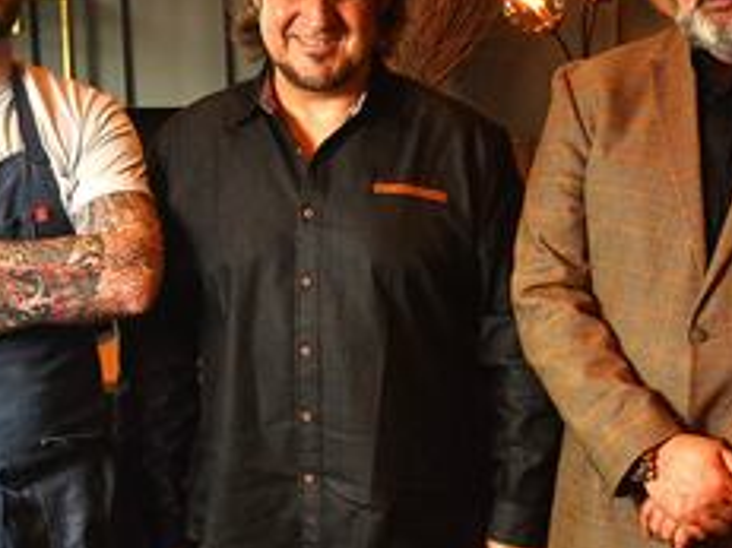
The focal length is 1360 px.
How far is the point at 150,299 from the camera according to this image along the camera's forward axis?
1.80 m

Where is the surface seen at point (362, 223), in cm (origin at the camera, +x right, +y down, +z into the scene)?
(0, -7, 178)

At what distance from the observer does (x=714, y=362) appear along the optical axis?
1.67m

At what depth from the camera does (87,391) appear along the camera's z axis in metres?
1.88

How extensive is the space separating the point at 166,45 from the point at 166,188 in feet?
11.5

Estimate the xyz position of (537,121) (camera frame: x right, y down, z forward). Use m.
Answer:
(0.55, -0.49, 4.35)

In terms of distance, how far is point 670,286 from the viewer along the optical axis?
67.0 inches

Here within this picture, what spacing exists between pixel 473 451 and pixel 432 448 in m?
0.08

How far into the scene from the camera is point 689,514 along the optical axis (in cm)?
164

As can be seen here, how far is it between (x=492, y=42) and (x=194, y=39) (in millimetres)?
1348

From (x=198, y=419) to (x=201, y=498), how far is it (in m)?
0.11

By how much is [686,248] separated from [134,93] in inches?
158

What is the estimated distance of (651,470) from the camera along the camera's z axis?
65.9 inches

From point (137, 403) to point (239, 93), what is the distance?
448mm

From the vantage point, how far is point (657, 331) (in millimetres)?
1714

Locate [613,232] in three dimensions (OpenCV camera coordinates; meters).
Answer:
(0.32, -0.05, 1.75)

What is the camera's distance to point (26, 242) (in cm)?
181

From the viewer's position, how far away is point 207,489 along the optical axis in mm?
1881
